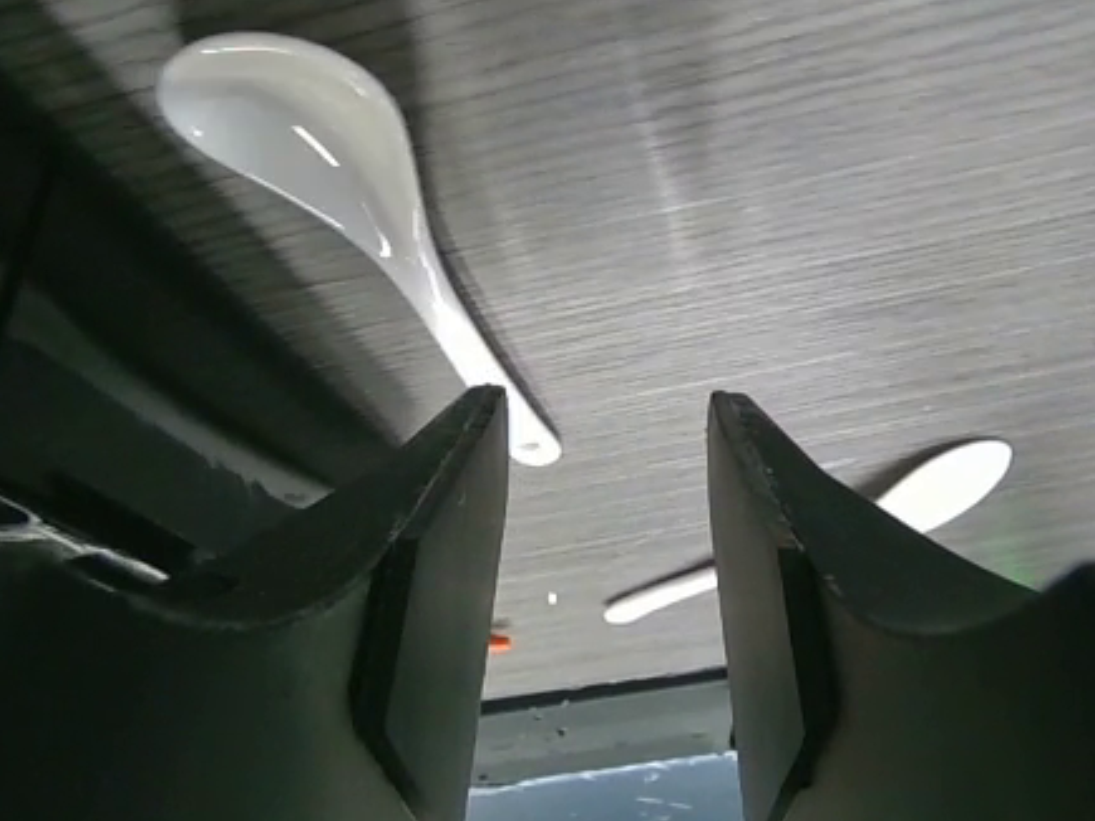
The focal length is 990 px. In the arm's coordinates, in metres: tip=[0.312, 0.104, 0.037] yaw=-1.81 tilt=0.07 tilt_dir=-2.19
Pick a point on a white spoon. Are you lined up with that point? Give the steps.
White spoon: pixel (278, 109)
Going straight down, the gripper lands at: (594, 284)
Error right in the picture ≈ -0.039 m
Error up in the picture ≈ 0.046 m
Picture right, in the arm's axes = (cos(yaw), sin(yaw)) = (cos(-1.81), sin(-1.81)) = (-0.237, -0.972)
Picture up, in the arm's axes = (-sin(yaw), cos(yaw)) = (0.972, -0.237)
Move = error right × picture right + error up × picture up = -0.039 × (-0.237, -0.972) + 0.046 × (0.972, -0.237) = (0.054, 0.027) m
New position = tip + move = (0.312, 0.104) + (0.054, 0.027) = (0.366, 0.131) m
Length of the move = √(0.054² + 0.027²) = 0.060 m
Lined up (within 0.02 m)? 0.060 ≥ 0.02, so no
